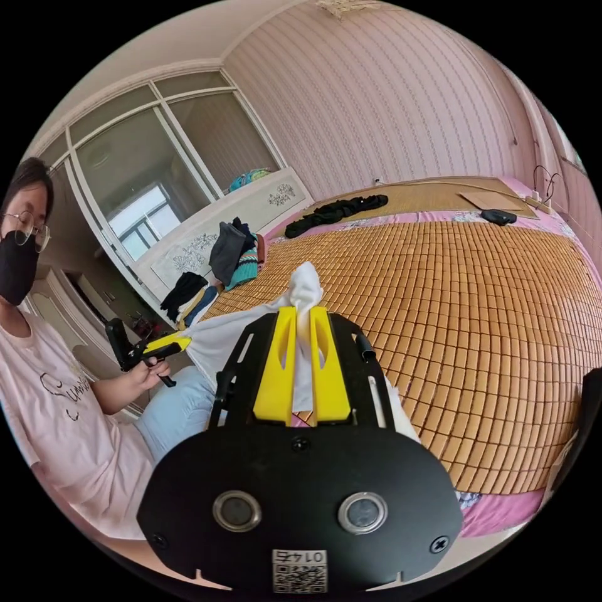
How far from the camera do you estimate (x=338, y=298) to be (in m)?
0.504

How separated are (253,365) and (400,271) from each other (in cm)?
50.5

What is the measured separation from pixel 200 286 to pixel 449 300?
1143 mm

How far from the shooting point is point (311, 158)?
57.60 inches

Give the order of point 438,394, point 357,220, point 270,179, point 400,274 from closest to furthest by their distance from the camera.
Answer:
1. point 438,394
2. point 400,274
3. point 357,220
4. point 270,179

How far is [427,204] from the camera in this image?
0.684 meters

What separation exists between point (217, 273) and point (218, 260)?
77 mm

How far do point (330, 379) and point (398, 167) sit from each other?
1.826 m

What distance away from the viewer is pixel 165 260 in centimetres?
100.9

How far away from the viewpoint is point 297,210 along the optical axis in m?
1.704

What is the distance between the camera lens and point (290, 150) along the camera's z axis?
148.2 cm

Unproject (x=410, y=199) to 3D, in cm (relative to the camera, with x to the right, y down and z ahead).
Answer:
(64.5, -64.7, 81.1)

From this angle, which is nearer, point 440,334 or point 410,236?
point 440,334

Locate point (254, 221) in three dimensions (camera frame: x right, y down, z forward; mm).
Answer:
(-419, -774, 1427)

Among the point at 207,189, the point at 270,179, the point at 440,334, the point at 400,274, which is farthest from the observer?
the point at 270,179

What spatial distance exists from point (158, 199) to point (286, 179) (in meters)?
3.356

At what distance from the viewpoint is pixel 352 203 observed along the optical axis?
1005 millimetres

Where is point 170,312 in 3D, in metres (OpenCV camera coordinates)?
(-0.776, 0.025, 0.871)

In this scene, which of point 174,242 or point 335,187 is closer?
point 174,242

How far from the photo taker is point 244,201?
134.3cm

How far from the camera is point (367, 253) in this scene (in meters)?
0.595

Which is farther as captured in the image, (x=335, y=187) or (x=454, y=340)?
(x=335, y=187)

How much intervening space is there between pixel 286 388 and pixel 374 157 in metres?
1.871
